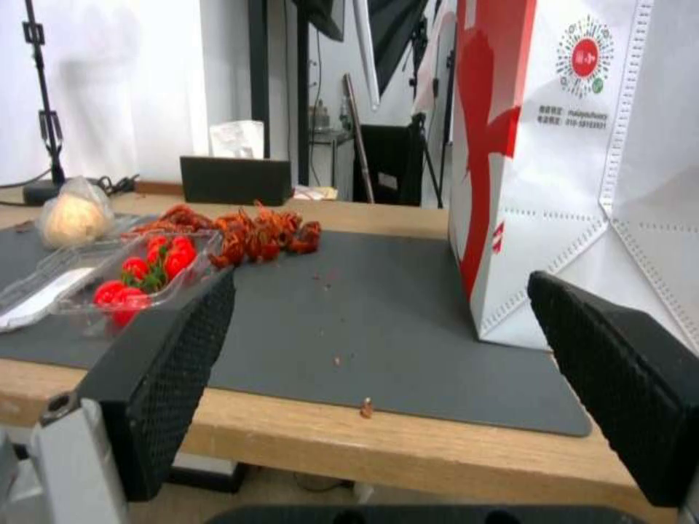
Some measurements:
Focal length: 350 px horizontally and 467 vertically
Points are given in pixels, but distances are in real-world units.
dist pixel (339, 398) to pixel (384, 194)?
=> 2669 millimeters.
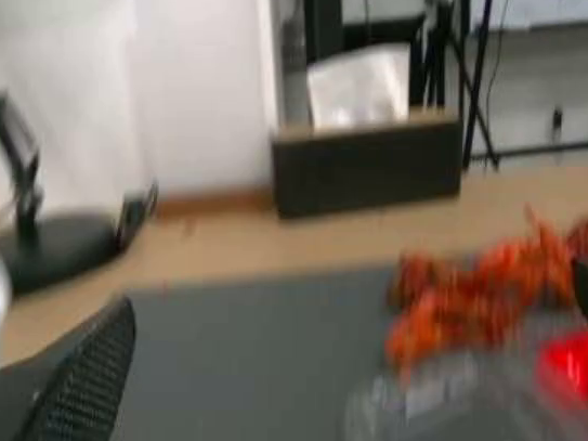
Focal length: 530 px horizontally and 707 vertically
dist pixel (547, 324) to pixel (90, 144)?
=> 608 millimeters.
